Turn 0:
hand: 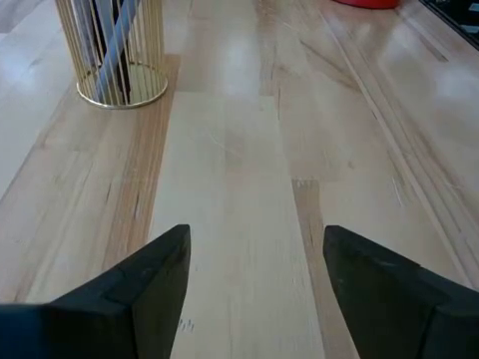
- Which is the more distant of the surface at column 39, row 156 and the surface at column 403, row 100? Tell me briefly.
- The surface at column 403, row 100, by depth.
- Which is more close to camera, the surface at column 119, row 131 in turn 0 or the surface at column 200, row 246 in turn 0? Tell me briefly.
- The surface at column 200, row 246 in turn 0 is in front.
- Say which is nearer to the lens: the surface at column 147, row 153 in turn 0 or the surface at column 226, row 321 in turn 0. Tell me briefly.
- Looks like the surface at column 226, row 321 in turn 0.
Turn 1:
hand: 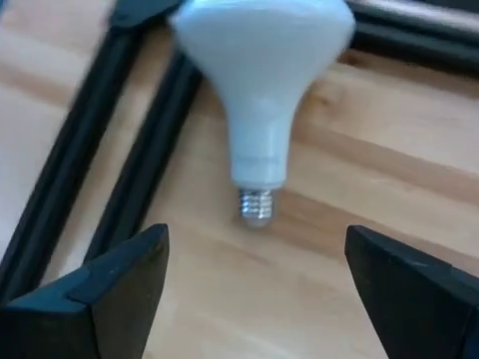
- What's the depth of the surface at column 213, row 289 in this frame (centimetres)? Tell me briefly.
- It's 21.1 cm away.
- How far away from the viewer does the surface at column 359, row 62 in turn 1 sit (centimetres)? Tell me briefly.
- Around 22.5 cm.
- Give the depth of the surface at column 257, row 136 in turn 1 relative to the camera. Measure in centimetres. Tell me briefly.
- I'd say 18.1 cm.
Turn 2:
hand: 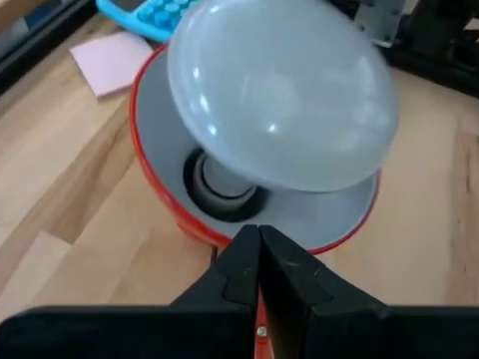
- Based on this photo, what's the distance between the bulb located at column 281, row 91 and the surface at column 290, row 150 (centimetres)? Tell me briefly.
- Around 2.3 cm, point to point.
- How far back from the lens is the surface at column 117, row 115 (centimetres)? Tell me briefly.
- I'd estimate 30.3 cm.
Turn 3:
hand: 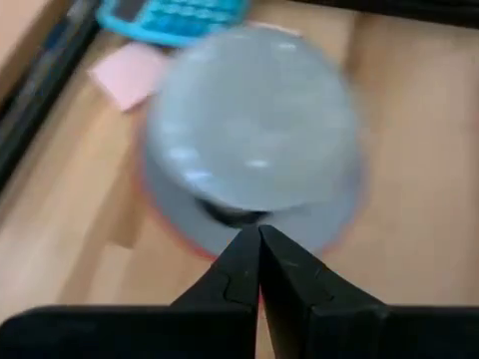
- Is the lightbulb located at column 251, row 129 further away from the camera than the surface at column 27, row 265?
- No.
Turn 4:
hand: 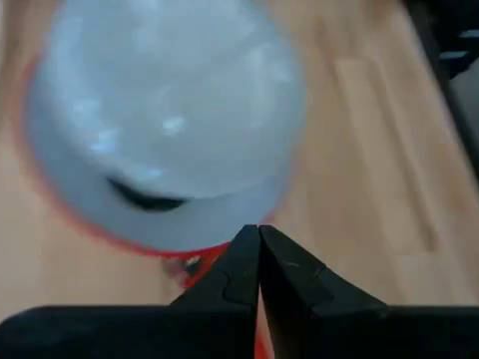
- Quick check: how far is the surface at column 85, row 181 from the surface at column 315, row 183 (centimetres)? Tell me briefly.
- roughly 19.6 cm
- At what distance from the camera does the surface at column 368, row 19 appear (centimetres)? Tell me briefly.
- Somewhere near 37.9 cm.
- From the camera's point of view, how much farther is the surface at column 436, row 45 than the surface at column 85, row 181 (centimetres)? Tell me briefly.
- Depth difference is 12.1 cm.
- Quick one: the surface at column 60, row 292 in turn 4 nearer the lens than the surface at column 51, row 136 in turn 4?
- Yes.
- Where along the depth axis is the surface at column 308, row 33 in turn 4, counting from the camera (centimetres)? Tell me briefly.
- About 35.7 cm from the camera.
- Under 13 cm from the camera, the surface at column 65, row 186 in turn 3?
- No.
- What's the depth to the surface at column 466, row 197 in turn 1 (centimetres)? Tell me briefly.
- Estimated at 20.1 cm.
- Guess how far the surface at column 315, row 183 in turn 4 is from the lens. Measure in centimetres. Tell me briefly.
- I'd estimate 29.1 cm.
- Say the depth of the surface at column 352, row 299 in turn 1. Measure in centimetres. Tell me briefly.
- Roughly 20.0 cm.
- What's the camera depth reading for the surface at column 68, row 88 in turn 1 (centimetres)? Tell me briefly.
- The surface at column 68, row 88 in turn 1 sits about 24.3 cm away.
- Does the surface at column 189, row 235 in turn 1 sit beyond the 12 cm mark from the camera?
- Yes.
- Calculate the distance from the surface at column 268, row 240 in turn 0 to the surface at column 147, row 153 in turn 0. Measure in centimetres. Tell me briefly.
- approx 11.1 cm
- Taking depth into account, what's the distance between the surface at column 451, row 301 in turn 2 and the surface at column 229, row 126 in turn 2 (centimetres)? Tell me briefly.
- Estimated: 25.0 cm.
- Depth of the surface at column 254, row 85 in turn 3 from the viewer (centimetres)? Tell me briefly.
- The surface at column 254, row 85 in turn 3 sits about 13.2 cm away.
